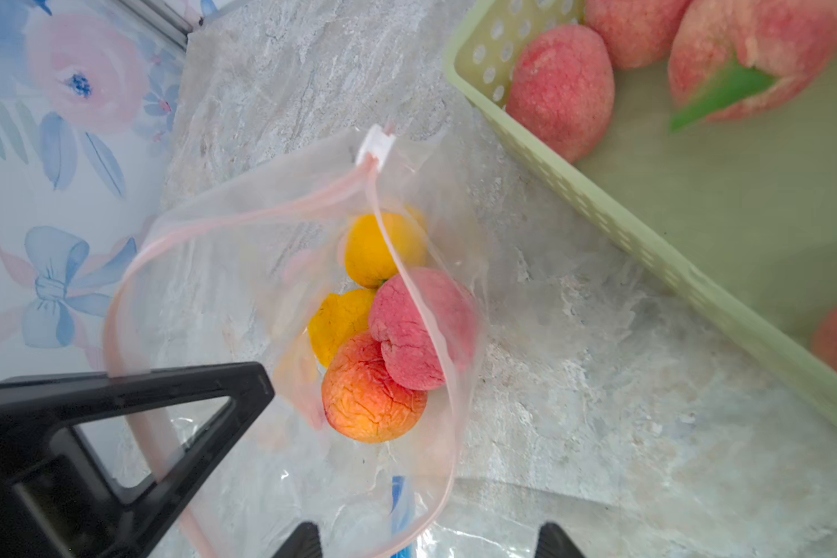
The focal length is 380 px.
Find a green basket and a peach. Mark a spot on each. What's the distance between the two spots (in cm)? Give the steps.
Green basket: at (800, 206), depth ≈ 19.8 cm
Peach: at (561, 101), depth ≈ 21.0 cm
Gap across the image ≈ 13.5 cm
Depth gap = 21.0 - 19.8 = 1.2 cm
Straight-line distance = √(gap across the image² + depth gap²) = √(13.5² + 1.2²) = 13.6 cm
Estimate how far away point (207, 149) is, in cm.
47.6
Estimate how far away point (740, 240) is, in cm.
20.8
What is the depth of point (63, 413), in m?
0.11
